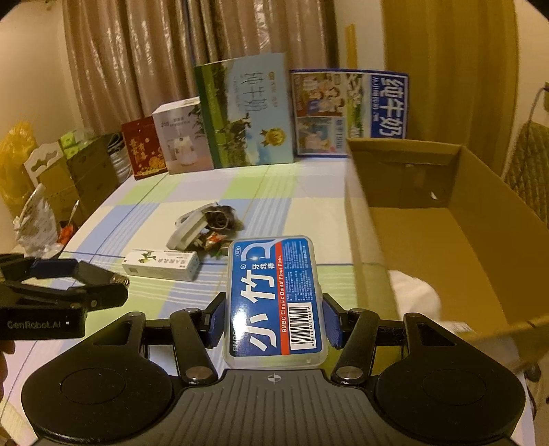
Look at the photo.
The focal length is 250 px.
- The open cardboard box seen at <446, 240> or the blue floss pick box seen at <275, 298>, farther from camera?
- The open cardboard box
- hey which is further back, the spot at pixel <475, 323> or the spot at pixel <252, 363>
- The spot at pixel <475, 323>
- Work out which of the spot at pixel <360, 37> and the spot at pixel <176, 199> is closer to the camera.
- The spot at pixel <176, 199>
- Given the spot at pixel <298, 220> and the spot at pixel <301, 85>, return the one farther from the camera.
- The spot at pixel <301, 85>
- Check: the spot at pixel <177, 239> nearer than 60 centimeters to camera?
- Yes
